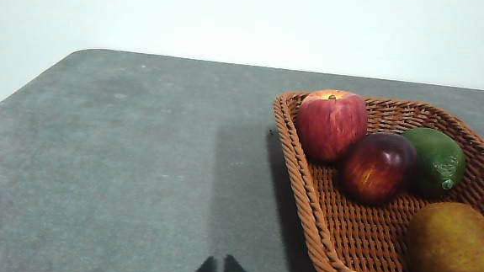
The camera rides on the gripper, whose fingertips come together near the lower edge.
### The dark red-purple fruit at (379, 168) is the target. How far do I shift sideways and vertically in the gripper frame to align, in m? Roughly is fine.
right 0.13 m and down 0.03 m

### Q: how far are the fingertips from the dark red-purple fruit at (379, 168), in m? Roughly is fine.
0.24 m

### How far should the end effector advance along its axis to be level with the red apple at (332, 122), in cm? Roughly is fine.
25 cm

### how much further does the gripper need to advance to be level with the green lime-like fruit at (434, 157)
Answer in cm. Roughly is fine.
22 cm

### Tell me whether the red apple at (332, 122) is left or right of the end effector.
right

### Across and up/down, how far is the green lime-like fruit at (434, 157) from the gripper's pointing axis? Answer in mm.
right 187 mm and down 33 mm

